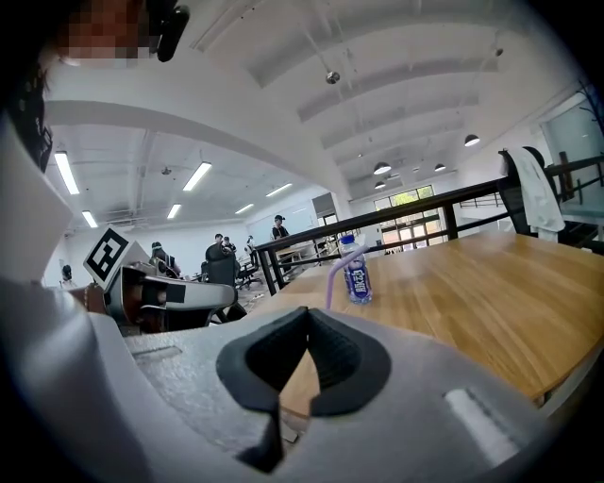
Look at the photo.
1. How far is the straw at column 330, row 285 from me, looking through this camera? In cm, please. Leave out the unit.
19
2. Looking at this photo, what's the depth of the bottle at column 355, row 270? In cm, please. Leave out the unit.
38
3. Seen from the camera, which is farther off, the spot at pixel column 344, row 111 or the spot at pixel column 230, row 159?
spot at pixel column 230, row 159
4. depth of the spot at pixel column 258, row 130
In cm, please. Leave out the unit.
161
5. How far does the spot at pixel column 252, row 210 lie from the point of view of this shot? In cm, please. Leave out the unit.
648
